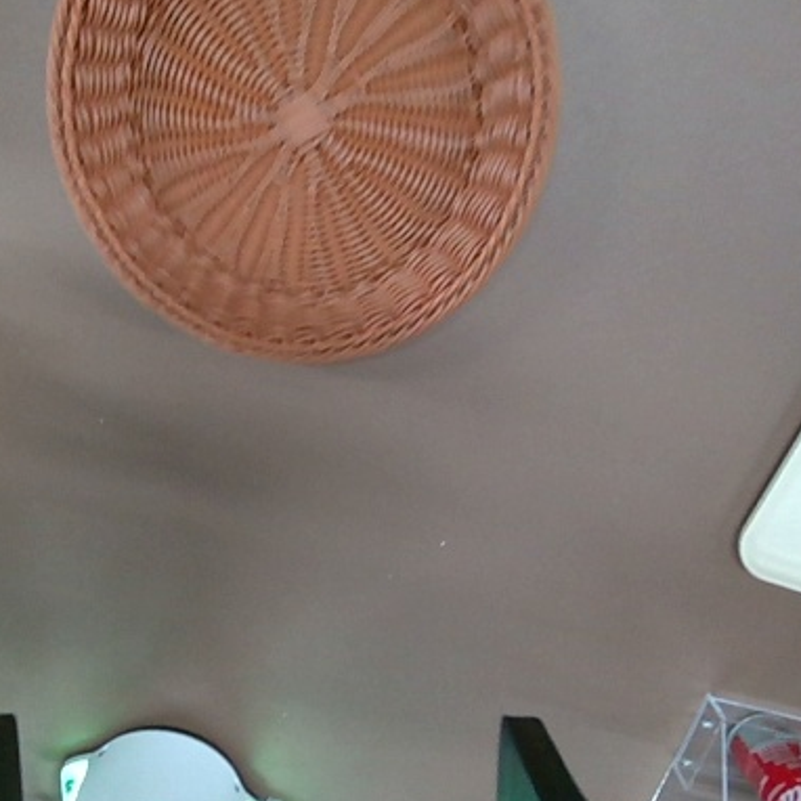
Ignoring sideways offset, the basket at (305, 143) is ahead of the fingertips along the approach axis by 38.4 cm.
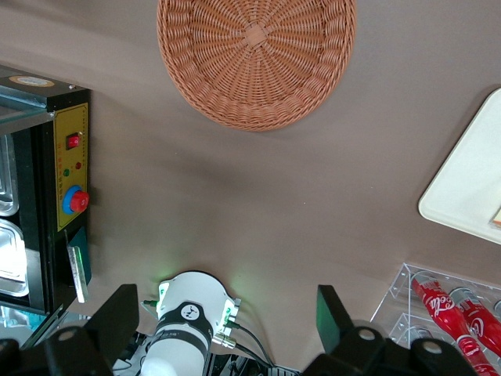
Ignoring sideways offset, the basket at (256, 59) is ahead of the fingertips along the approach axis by 37.6 cm.
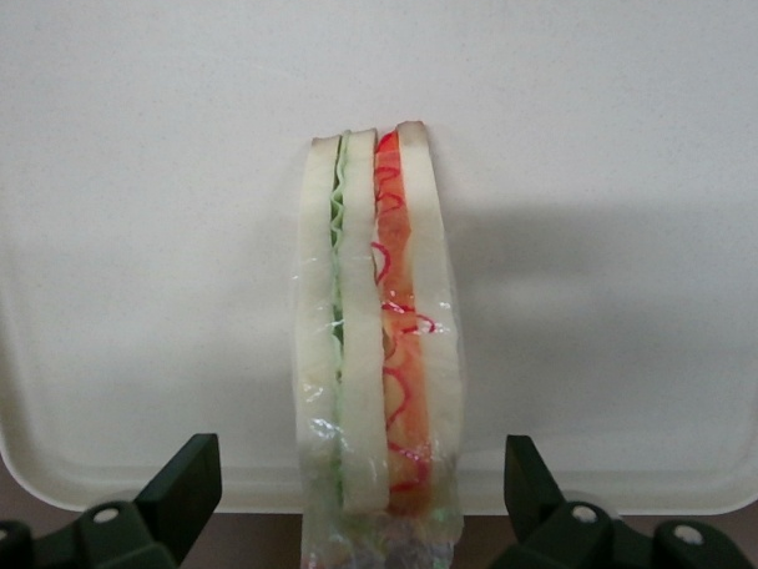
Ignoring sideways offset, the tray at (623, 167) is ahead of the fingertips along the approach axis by 5.4 cm.
